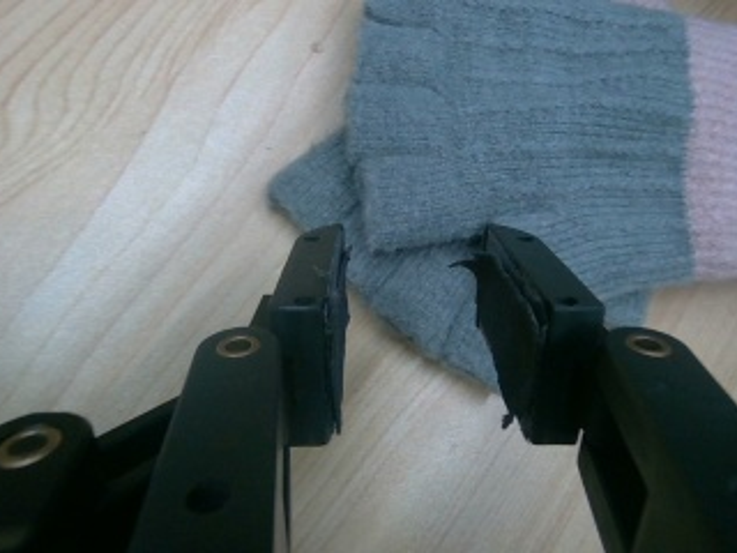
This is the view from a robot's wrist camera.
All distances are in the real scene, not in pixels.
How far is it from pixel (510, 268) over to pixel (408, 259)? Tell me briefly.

As the crow flies, pixel (510, 268) to pixel (408, 259) is 0.052 m.

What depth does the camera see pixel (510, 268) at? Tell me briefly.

Looking through the camera, pixel (510, 268) is about 0.093 m away.

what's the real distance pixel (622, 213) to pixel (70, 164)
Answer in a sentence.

The direct distance between pixel (622, 213) and pixel (70, 164) works out to 0.162 m.

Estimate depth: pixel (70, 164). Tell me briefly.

Along the camera's viewing axis, pixel (70, 164) is 0.143 m out.

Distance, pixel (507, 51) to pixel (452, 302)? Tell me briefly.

Pixel (507, 51) and pixel (452, 302) are 0.079 m apart.

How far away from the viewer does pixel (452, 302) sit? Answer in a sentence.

From the look of it, pixel (452, 302) is 0.142 m from the camera.

